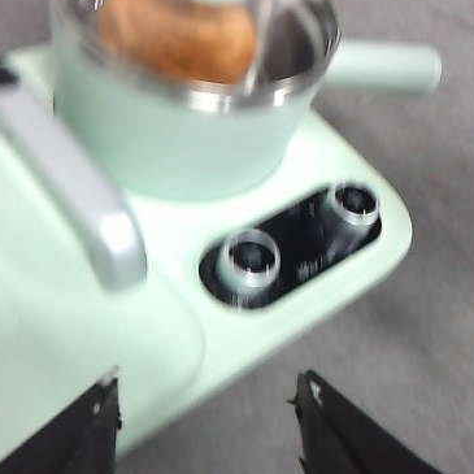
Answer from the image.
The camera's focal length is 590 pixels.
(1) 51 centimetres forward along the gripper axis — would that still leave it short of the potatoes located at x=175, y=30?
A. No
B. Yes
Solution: A
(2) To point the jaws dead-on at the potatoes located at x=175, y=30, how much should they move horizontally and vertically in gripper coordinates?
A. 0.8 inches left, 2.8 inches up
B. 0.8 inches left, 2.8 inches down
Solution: A
